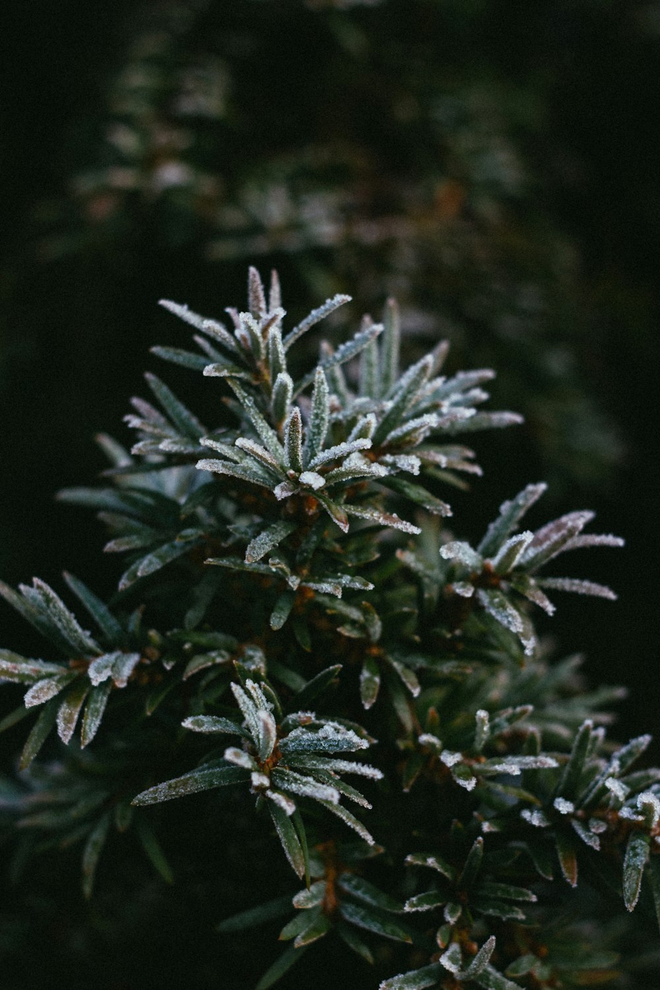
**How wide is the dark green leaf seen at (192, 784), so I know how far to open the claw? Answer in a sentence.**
To fit around the dark green leaf seen at (192, 784), the fingers should spread 0.4cm.

